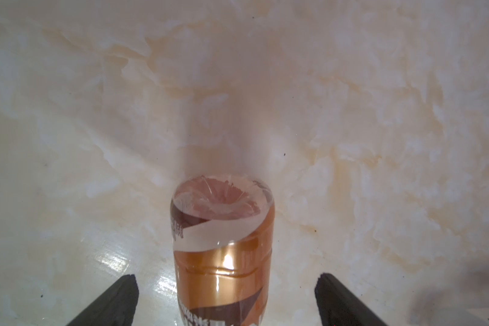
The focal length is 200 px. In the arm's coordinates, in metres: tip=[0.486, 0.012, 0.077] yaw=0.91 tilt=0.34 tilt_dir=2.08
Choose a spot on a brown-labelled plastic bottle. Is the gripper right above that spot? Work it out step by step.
Brown-labelled plastic bottle: pixel (222, 266)
Spot straight below the gripper: (222, 284)
Gap right in the image ≈ -0.001 m
Gap up in the image ≈ 0.009 m
Image right, in the arm's axes = (cos(yaw), sin(yaw)) = (cos(0.91), sin(0.91)) = (0.614, 0.790)
Image up, in the arm's axes = (-sin(yaw), cos(yaw)) = (-0.790, 0.614)
Move = gap right × image right + gap up × image up = -0.001 × (0.614, 0.790) + 0.009 × (-0.790, 0.614) = (-0.008, 0.005) m
New position = tip + move = (0.486, 0.012) + (-0.008, 0.005) = (0.478, 0.017) m
Length of the move = √((-0.008)² + 0.005²) = 0.009 m
Lined up (within 0.02 m)? 0.009 < 0.02, so yes
